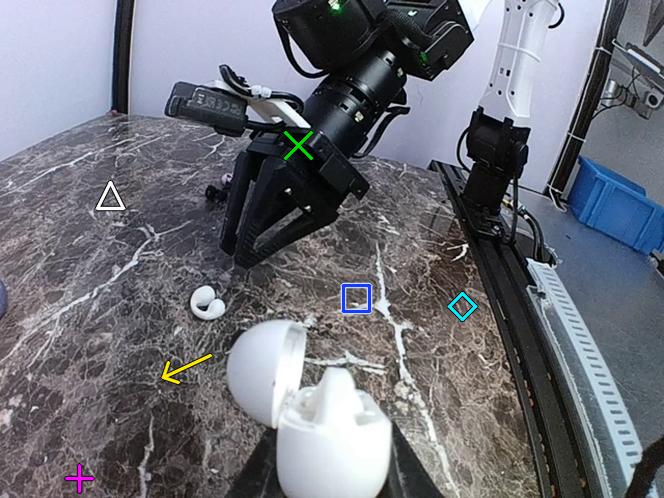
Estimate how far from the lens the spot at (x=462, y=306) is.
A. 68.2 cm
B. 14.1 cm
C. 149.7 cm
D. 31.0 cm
D
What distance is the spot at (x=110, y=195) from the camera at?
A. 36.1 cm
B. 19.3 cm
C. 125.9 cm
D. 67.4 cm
A
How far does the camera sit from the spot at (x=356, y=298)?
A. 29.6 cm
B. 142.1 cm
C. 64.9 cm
A
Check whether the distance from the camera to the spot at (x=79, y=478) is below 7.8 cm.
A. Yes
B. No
B
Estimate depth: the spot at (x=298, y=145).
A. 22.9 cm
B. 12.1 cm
A
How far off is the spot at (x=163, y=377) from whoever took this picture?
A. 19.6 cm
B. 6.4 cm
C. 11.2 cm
A
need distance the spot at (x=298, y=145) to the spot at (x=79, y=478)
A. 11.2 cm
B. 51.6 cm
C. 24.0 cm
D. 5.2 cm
C
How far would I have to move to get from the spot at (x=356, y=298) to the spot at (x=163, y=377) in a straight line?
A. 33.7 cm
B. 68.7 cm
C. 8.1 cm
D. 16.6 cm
D
